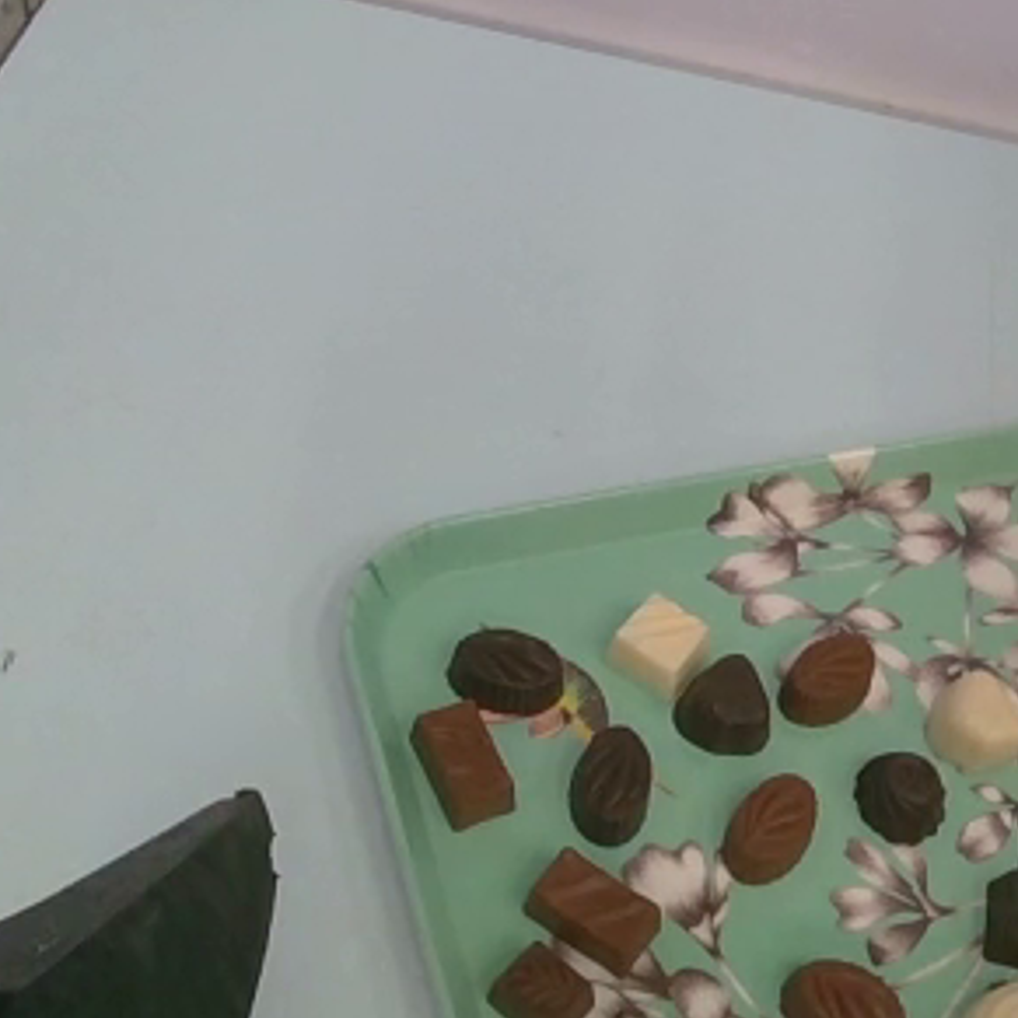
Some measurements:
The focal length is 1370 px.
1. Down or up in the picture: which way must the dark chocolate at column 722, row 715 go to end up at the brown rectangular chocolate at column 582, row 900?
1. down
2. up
1. down
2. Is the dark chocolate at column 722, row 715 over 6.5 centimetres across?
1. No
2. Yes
1. No
